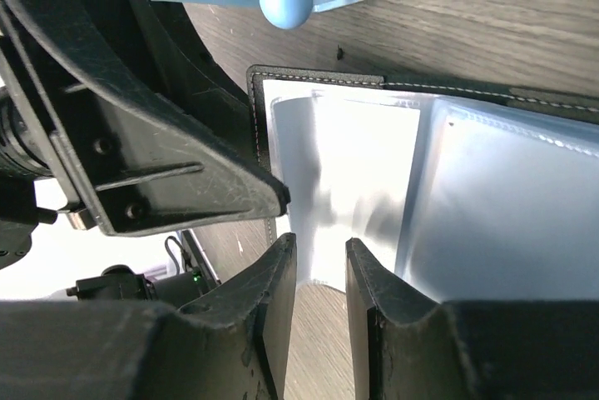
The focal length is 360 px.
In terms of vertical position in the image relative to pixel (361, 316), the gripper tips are further up.
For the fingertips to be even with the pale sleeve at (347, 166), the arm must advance 2.0 centimetres.
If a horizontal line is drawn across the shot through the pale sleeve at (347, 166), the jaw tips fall below it.
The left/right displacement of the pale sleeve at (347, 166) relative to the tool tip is 1.1 centimetres to the right.
